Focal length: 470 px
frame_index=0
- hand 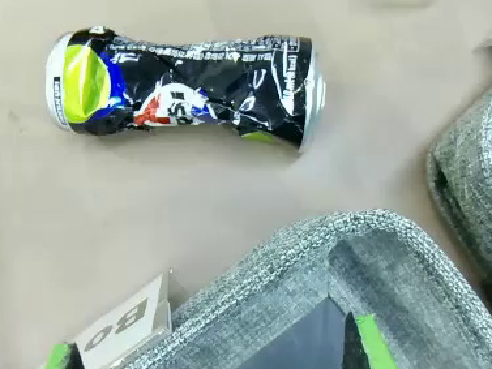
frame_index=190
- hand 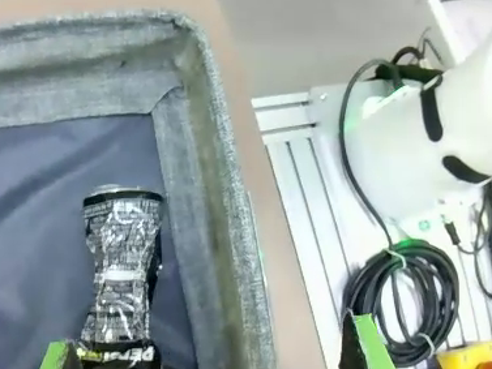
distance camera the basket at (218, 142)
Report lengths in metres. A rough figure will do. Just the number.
0.30
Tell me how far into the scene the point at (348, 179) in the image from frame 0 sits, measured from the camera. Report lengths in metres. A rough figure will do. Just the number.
0.25
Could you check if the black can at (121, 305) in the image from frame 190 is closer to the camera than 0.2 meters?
No.
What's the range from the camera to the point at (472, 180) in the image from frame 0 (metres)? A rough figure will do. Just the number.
0.18
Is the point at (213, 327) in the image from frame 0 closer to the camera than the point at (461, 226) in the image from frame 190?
Yes.
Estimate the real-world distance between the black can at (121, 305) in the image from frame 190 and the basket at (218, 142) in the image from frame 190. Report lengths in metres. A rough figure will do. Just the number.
0.12
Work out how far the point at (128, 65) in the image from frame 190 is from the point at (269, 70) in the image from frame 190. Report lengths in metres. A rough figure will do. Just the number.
1.16
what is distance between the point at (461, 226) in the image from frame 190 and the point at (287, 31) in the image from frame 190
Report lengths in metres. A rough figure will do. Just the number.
1.11
